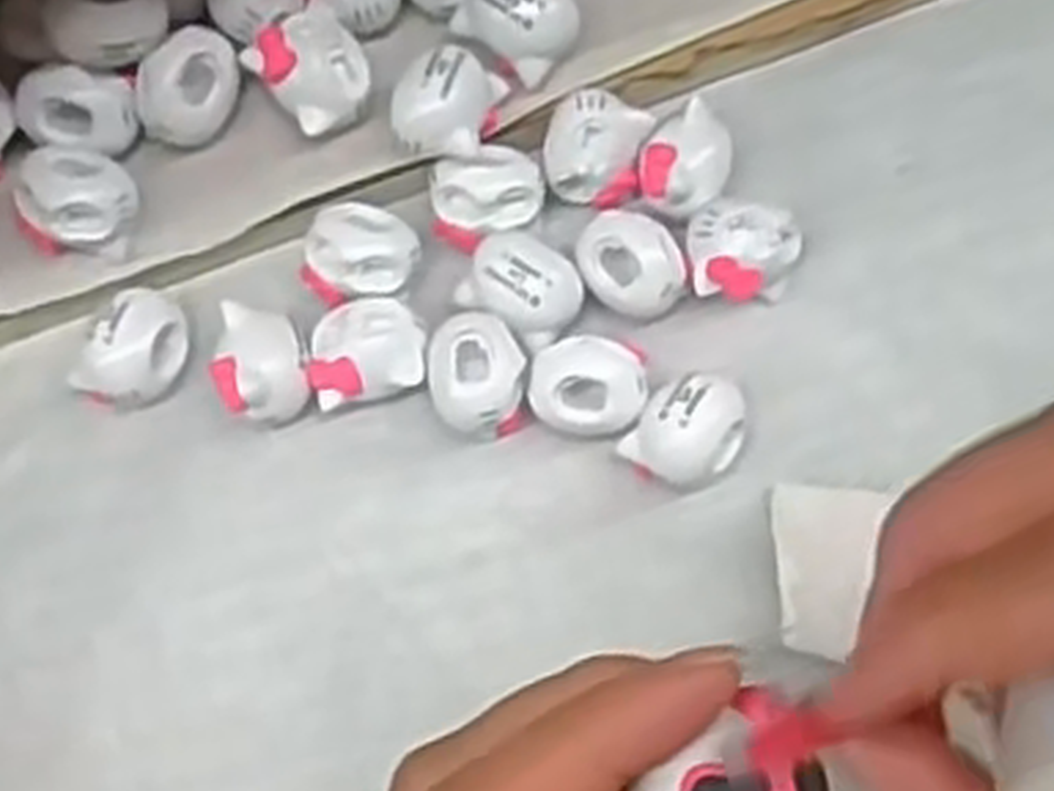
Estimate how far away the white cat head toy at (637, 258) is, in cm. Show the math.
Edge pixels: (575, 263), (687, 263)
Physical span ≈ 2.5 cm
Span in pixels = 687 − 575 = 112 px
Focal length ≈ 1580 px
Distance from the camera = focal length × physical span / span in pixels = 1580 × 2.5 / 112 = 35.3 cm
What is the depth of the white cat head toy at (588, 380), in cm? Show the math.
Edge pixels: (526, 388), (650, 388)
Physical span ≈ 2.7 cm
Span in pixels = 650 − 526 = 124 px
Distance from the camera = focal length × physical span / span in pixels = 1580 × 2.7 / 124 = 34.4 cm
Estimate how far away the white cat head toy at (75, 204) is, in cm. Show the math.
Edge pixels: (12, 203), (139, 203)
Physical span ≈ 2.7 cm
Span in pixels = 139 − 12 = 127 px
Distance from the camera = focal length × physical span / span in pixels = 1580 × 2.7 / 127 = 33.6 cm
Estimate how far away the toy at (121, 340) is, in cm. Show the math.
Edge pixels: (162, 290), (106, 401)
Physical span ≈ 2.7 cm
Span in pixels = √((162 − 106)² + (401 − 290)²) = 124 px
Distance from the camera = focal length × physical span / span in pixels = 1580 × 2.7 / 124 = 34.4 cm
